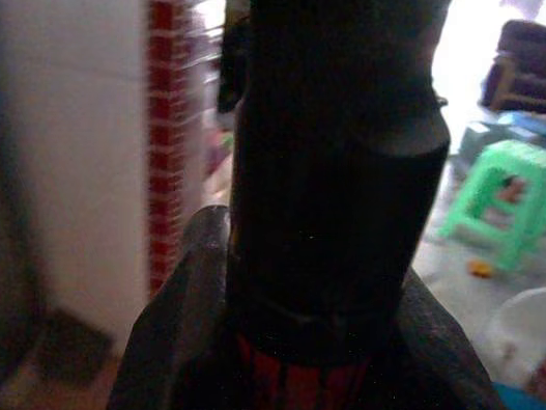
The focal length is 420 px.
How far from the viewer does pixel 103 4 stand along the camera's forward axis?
2.004ft

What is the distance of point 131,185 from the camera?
2.498 ft

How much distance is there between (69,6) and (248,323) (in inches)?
27.98

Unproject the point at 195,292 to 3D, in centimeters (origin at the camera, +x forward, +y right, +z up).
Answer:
(6.5, -1.2, -1.4)

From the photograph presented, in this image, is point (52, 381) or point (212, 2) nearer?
point (212, 2)

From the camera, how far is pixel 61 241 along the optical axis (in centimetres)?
86.4

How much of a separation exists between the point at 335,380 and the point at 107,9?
2.241 ft

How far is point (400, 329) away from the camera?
0.061 metres

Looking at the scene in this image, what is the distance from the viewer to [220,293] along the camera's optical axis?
6.5cm

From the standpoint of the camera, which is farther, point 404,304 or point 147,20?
point 147,20

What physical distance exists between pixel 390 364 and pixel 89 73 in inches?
28.43

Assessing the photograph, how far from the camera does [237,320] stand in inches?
2.42

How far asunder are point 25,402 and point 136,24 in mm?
789

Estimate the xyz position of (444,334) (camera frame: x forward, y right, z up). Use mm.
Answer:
(61, 25, -19)

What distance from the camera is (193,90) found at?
0.706m

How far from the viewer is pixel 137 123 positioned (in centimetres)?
69.7

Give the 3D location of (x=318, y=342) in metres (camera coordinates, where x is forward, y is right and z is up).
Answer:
(0.058, 0.006, -0.019)

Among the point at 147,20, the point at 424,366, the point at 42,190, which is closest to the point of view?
the point at 424,366

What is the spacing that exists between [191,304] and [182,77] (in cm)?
64.1

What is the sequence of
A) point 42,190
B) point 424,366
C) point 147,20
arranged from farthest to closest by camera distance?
point 42,190
point 147,20
point 424,366

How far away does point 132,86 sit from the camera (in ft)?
2.186

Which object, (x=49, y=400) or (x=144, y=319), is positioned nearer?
(x=144, y=319)
